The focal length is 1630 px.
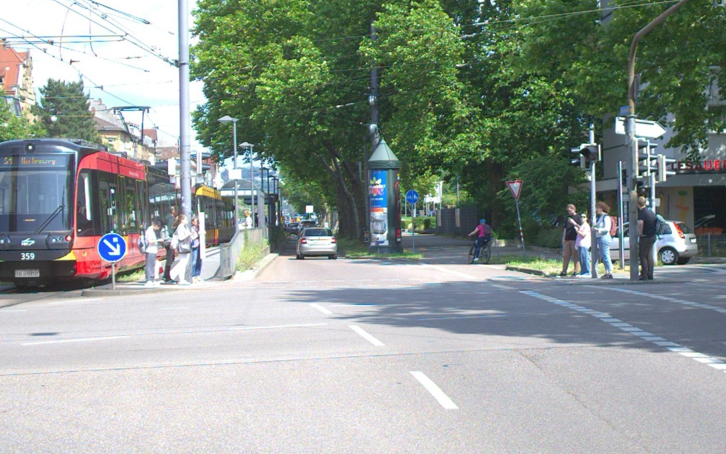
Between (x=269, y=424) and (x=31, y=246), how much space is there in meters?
24.3

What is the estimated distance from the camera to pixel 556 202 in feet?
224

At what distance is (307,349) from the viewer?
19325 millimetres

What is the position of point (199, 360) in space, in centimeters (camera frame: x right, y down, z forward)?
(-181, 146, 1807)

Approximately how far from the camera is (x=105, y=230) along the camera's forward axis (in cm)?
3404

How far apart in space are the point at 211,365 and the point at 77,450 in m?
6.23

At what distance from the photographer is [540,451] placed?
11.4 metres

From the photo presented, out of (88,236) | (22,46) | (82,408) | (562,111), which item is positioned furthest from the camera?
(562,111)

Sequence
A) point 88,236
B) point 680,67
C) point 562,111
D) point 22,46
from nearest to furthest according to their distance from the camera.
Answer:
point 88,236 → point 22,46 → point 680,67 → point 562,111

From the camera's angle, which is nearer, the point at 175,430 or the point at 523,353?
the point at 175,430

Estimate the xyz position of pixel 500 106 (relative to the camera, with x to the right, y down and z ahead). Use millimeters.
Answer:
(6693, -5835, 79542)

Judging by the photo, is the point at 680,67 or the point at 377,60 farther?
the point at 377,60

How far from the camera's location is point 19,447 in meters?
11.5

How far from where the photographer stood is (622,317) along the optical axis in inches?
928

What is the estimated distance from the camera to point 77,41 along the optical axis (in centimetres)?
3995

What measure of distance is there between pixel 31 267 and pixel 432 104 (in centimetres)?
4264

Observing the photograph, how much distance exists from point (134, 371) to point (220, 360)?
148 centimetres

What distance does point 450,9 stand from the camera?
7350cm

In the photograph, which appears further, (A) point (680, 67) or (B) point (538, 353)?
(A) point (680, 67)

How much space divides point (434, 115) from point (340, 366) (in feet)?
202

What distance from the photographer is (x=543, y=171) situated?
228 ft

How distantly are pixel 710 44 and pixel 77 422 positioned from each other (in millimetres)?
42850

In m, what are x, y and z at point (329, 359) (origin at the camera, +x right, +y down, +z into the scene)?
(-0.37, 1.45, 18.09)
